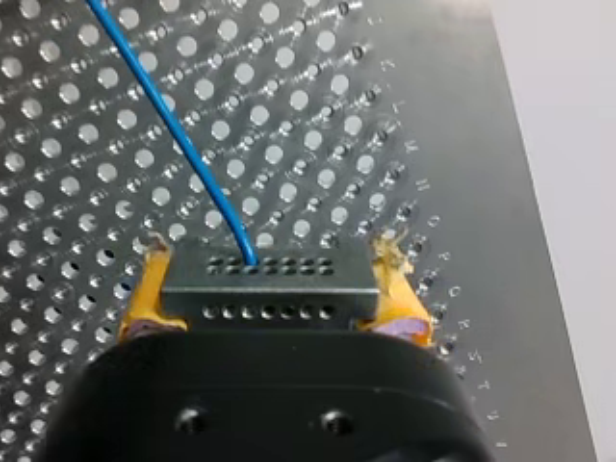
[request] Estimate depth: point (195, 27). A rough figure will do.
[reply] ~0.27 meters.
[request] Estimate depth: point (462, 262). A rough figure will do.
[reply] ~0.33 meters.
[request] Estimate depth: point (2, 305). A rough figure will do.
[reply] ~0.30 meters.
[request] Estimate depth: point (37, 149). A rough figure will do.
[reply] ~0.28 meters.
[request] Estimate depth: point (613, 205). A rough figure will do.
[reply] ~0.34 meters.
